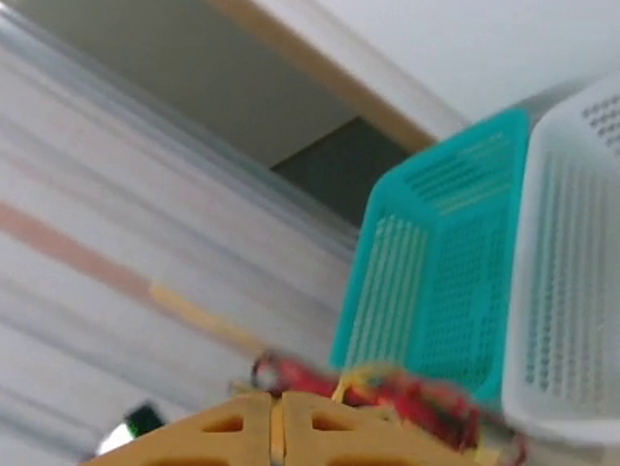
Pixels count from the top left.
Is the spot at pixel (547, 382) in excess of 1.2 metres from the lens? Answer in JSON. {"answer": false}
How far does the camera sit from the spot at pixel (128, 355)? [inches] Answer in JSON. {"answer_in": 34.0}
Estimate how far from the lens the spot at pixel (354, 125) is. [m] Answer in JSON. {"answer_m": 3.390}
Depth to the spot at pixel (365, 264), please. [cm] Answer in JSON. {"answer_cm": 83.5}
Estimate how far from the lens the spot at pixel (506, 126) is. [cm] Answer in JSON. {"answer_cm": 74.1}
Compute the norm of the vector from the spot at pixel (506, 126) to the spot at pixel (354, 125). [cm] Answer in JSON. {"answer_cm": 268.9}
